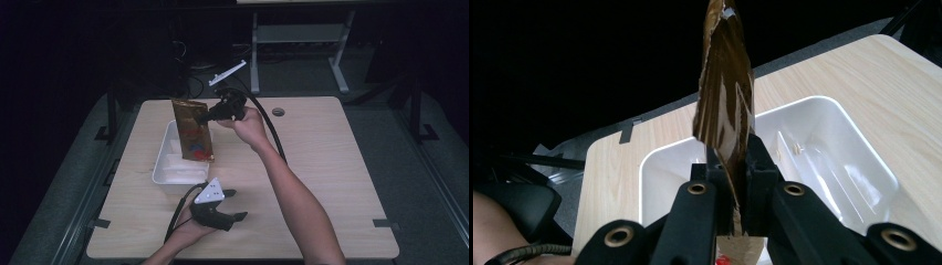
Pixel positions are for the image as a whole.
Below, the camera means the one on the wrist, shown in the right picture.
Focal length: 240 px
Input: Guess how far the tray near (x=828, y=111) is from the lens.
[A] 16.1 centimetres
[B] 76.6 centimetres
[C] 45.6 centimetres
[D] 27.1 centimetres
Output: [D]
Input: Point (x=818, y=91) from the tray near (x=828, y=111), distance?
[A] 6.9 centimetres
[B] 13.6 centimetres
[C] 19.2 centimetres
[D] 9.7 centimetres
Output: [B]
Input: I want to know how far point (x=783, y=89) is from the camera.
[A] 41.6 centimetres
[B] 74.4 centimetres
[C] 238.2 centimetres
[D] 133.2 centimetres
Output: [A]
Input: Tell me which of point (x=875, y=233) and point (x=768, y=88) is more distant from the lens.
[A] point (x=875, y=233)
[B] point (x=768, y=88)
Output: [B]
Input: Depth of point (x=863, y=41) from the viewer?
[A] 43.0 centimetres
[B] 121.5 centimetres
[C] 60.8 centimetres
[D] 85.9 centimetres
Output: [A]
